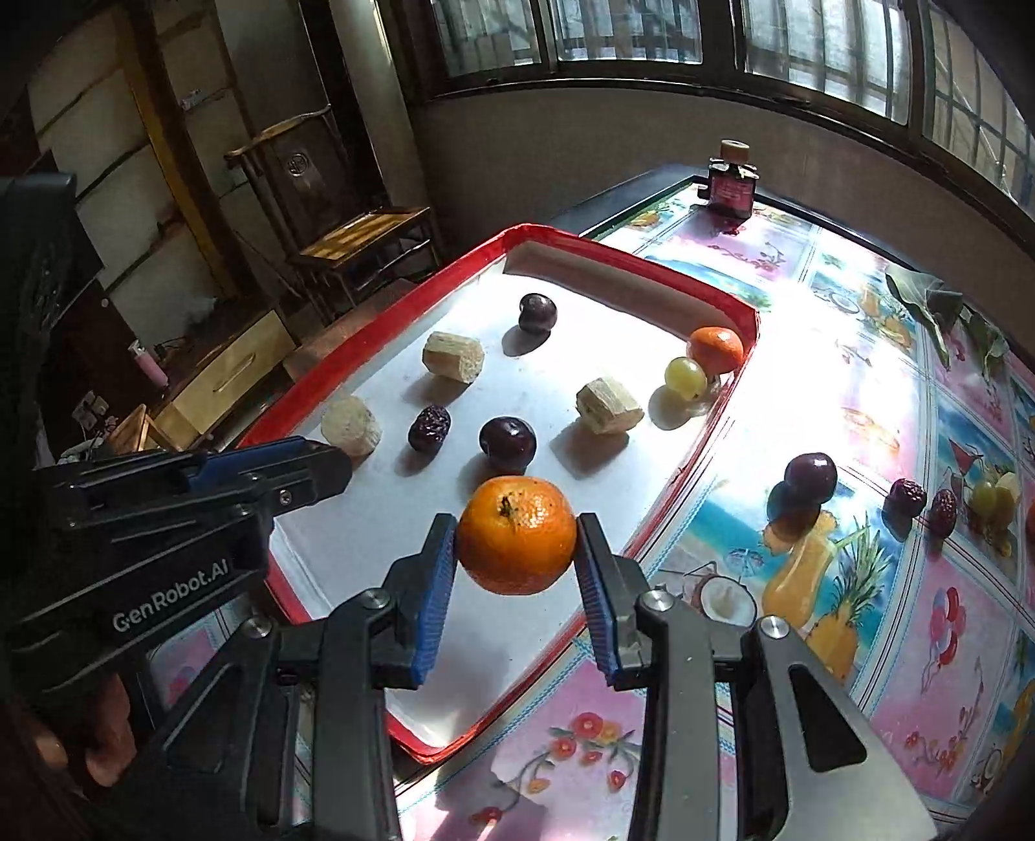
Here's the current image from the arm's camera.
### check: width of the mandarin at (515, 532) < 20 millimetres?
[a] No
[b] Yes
a

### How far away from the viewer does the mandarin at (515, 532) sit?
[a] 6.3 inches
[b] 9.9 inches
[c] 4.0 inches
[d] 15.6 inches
c

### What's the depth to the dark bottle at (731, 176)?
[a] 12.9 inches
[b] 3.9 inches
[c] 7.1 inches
a

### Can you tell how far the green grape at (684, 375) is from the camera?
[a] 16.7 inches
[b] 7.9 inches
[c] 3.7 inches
b

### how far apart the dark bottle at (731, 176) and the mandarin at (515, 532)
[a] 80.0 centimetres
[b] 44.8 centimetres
b

